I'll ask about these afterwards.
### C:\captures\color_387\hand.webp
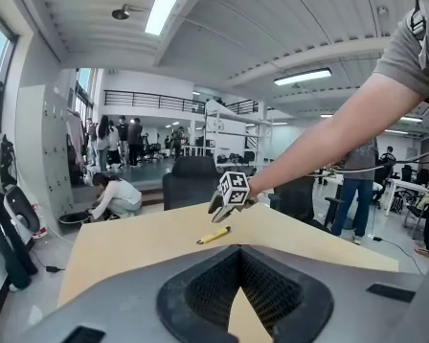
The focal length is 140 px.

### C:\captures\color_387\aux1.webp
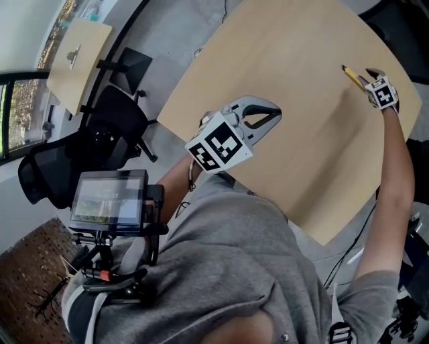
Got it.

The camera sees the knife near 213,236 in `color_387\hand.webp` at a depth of 0.58 m.
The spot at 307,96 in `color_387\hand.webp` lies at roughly 3.62 m from the camera.
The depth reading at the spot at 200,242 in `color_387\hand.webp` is 0.55 m.
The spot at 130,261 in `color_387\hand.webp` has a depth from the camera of 0.43 m.
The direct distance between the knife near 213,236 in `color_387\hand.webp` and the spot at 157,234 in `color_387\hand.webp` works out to 0.25 m.
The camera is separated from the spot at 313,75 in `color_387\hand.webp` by 2.00 m.
